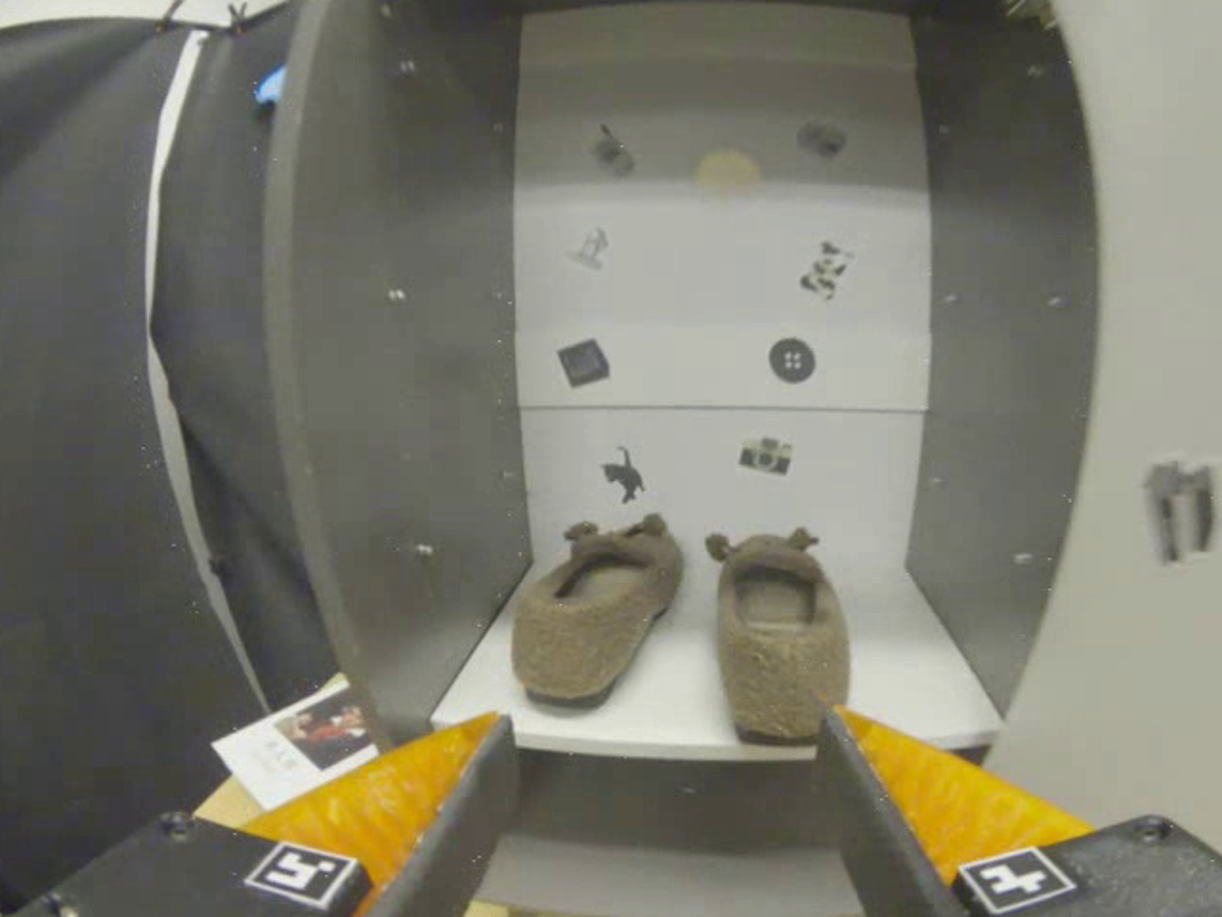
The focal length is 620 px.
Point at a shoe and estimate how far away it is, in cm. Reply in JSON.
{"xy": [774, 692], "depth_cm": 28.4}
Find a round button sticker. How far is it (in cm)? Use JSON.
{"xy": [791, 358], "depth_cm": 48.0}
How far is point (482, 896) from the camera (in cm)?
35.8
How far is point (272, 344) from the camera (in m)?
0.218
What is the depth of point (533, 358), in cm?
49.9
